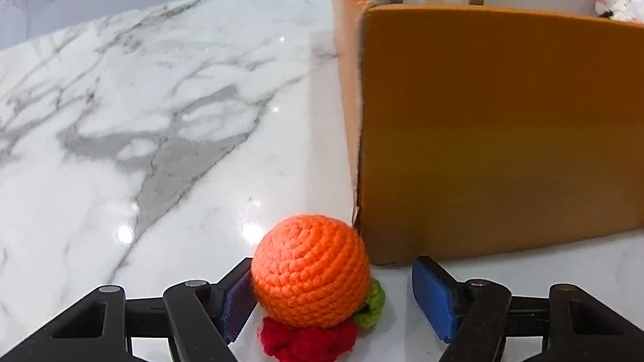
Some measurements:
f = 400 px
Q: The orange crochet ball at <309, 270> remains still. In the picture, must the orange box at <523, 120> travel down or up to get to it?
A: down
Q: The orange crochet ball at <309, 270> doesn't move. Which way, right or left, does the orange box at <523, 120> need to travel in the image to reach it?
A: left
Q: Quick one: the orange crochet ball at <309, 270> narrower than 8 centimetres?
A: yes
